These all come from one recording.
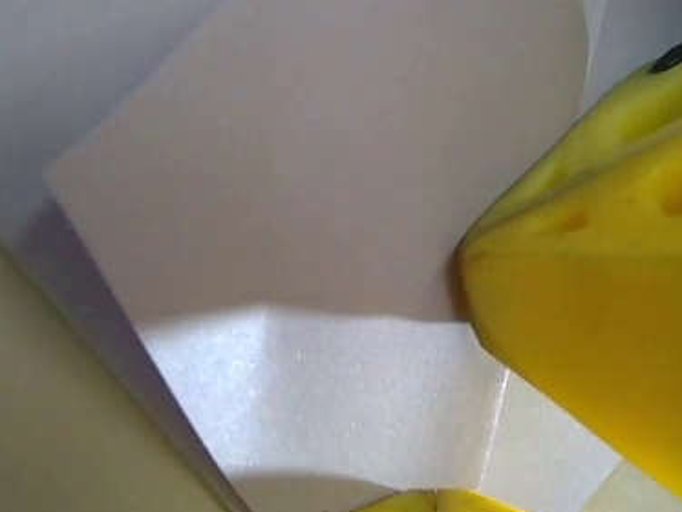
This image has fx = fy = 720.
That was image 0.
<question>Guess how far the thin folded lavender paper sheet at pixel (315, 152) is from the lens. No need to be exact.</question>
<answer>3 in</answer>
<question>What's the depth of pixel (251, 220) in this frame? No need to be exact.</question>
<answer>3 in</answer>
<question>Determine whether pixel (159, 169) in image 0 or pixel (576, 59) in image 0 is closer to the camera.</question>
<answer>Pixel (159, 169) in image 0</answer>
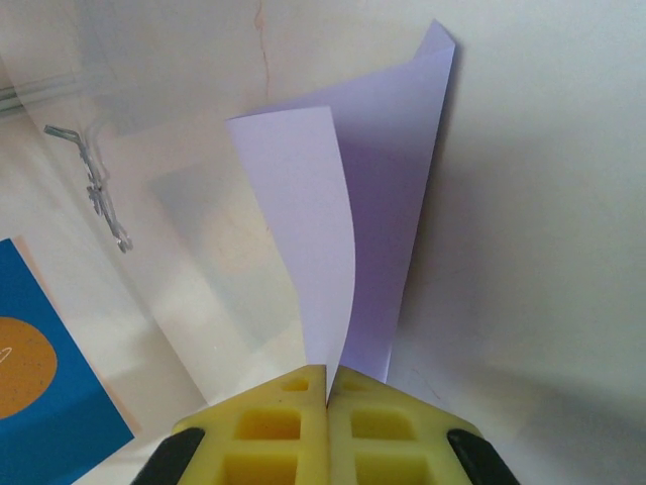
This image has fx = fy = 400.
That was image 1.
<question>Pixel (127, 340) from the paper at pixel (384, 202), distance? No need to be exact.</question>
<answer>30 in</answer>
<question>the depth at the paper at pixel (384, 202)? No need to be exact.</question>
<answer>3 in</answer>
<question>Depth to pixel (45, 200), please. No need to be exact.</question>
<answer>28 in</answer>
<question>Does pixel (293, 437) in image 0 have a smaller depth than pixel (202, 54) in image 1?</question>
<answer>Yes</answer>
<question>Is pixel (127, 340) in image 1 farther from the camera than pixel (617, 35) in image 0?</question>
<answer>Yes</answer>
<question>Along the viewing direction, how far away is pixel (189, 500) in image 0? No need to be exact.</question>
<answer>3 in</answer>
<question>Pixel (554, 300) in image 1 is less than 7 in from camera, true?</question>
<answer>Yes</answer>
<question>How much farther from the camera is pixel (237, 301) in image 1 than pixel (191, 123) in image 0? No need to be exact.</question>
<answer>8 in</answer>
